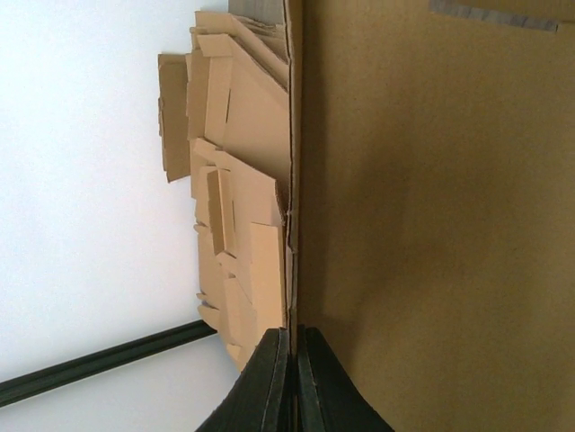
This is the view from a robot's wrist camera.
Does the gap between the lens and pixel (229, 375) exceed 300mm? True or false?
true
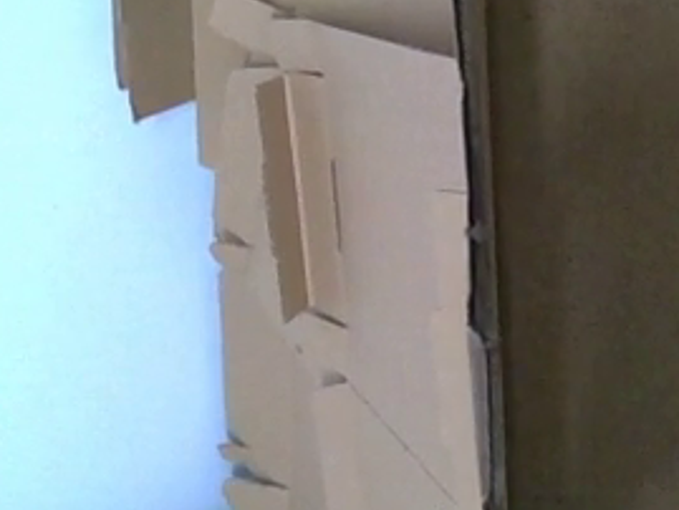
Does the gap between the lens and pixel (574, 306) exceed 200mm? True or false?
false
